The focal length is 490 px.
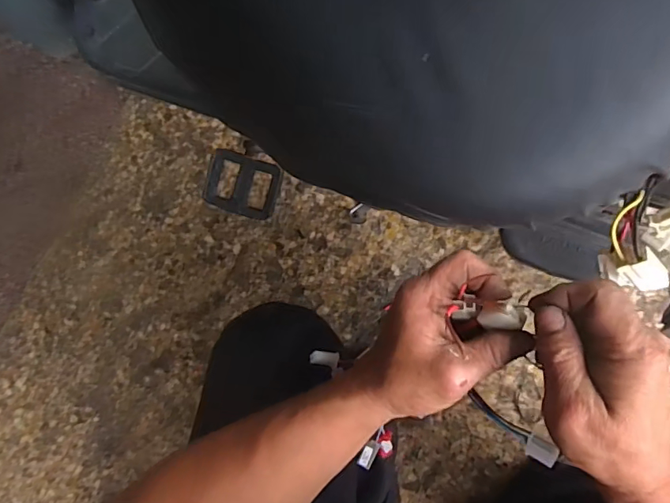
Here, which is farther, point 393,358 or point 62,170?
point 62,170

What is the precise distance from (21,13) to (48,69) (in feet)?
0.334

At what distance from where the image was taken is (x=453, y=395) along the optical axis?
0.956ft

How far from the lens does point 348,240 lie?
81.7cm

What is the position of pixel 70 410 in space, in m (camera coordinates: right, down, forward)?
(-0.444, 0.268, 0.852)

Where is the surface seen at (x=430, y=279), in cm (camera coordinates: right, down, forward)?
(6.0, 1.8, 30.6)

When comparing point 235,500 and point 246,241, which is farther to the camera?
point 246,241

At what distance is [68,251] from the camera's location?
89.3 centimetres

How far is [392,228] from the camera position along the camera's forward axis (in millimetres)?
809

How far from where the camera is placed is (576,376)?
259 mm

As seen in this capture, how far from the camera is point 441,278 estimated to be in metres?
0.304

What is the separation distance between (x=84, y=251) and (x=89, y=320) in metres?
0.121

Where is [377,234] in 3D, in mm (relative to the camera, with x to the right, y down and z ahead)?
(71, -28, 811)

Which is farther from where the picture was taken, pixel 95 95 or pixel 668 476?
pixel 95 95

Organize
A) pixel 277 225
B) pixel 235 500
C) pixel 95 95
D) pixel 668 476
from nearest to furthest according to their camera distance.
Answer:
pixel 668 476 → pixel 235 500 → pixel 277 225 → pixel 95 95

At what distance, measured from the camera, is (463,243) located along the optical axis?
0.782 meters

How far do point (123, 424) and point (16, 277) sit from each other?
12.99 inches

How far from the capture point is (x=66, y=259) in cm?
88.7

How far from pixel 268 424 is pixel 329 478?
0.199 ft

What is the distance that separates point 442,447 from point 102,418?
22.31 inches

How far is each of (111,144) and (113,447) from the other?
1.740 ft

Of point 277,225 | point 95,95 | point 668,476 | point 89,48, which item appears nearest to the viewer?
point 668,476

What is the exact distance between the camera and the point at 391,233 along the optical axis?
80.8 cm
